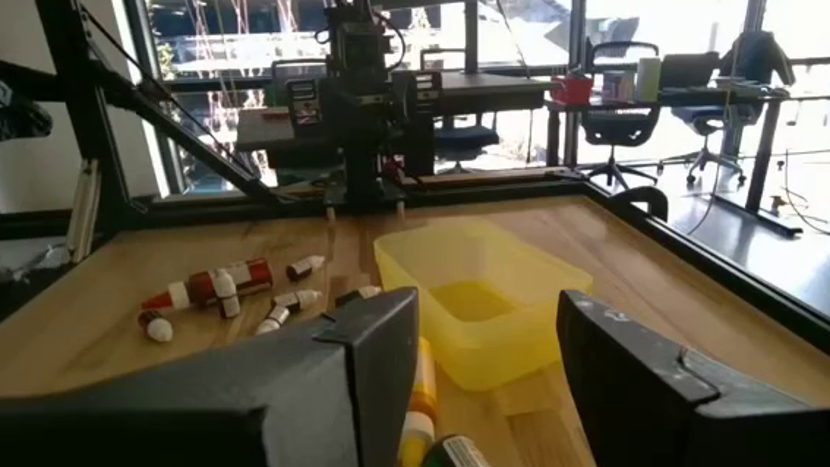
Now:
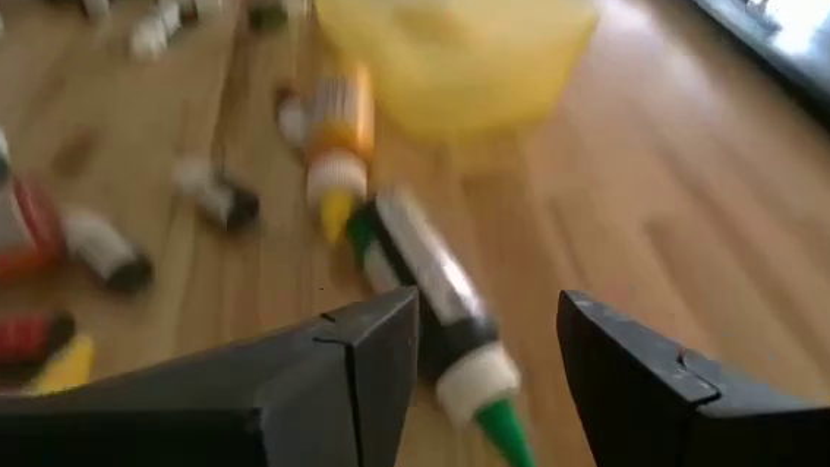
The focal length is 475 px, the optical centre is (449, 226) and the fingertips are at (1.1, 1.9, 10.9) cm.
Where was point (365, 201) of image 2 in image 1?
[434, 445]
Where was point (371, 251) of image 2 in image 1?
out of view
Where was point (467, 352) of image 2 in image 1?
out of view
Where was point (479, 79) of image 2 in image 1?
[510, 339]
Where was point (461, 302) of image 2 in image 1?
out of view
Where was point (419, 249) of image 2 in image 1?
out of view
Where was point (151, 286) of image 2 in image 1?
out of view
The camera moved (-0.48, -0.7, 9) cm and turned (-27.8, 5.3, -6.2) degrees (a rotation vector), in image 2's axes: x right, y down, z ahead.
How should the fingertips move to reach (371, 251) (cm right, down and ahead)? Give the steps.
In image 1: out of view, so can't triangulate
Estimated depth ≈ 19.7 cm
Right of the camera = (x - centre x) · depth / focal length = (371 - 449) · 19.7 / 475 = -3.2 cm
Down from the camera = (y - centre y) · depth / focal length = (251 - 226) · 19.7 / 475 = 1.0 cm
Offset = (right, down, depth) - fingertips = (-3.2, 1.0, 19.7) - (1.1, 1.9, 10.9) = (-4.3, -0.9, 8.8) cm
Between the fingers? no
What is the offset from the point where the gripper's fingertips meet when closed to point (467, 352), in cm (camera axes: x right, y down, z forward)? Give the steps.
In image 1: out of view, so can't triangulate
Estimated depth ≈ 16.0 cm
Right of the camera = (x - centre x) · depth / focal length = (467 - 449) · 16.0 / 475 = 0.6 cm
Down from the camera = (y - centre y) · depth / focal length = (352 - 226) · 16.0 / 475 = 4.2 cm
Offset = (right, down, depth) - fingertips = (0.6, 4.2, 16.0) - (1.1, 1.9, 10.9) = (-0.5, 2.3, 5.1) cm
Between the fingers? no
